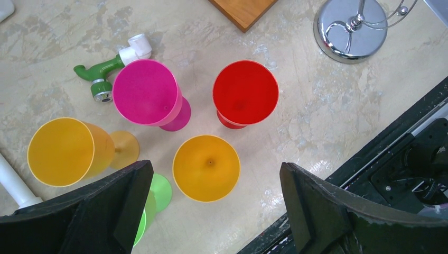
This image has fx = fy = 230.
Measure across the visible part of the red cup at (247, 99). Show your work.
Actual span ~ 8.2 cm
Edge pixels: (234, 62), (255, 122)
Span in pixels = sqrt((255 - 234)**2 + (122 - 62)**2) = 64 px
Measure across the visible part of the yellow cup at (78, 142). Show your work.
Actual span ~ 7.8 cm
Edge pixels: (71, 118), (90, 176)
Span in pixels = sqrt((90 - 71)**2 + (176 - 118)**2) = 61 px
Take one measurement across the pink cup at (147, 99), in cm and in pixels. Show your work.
Actual span ~ 9.1 cm
Edge pixels: (121, 114), (177, 84)
Span in pixels = sqrt((177 - 121)**2 + (114 - 84)**2) = 64 px
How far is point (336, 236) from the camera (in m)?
0.07
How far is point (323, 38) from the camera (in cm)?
45.3
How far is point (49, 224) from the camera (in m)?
0.06
